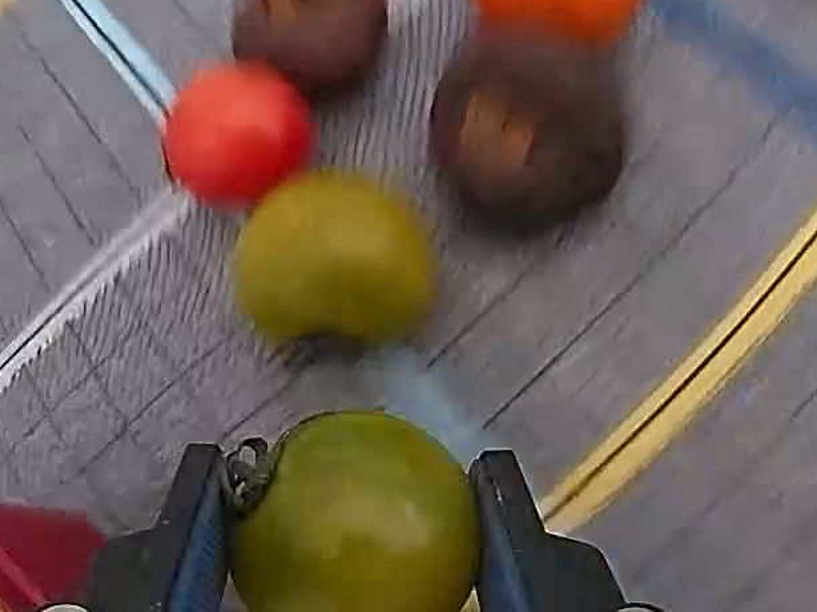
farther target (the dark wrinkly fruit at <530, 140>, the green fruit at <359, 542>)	dark wrinkly fruit
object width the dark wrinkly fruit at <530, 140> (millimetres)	37
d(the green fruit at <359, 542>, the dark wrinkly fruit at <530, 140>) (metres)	0.078
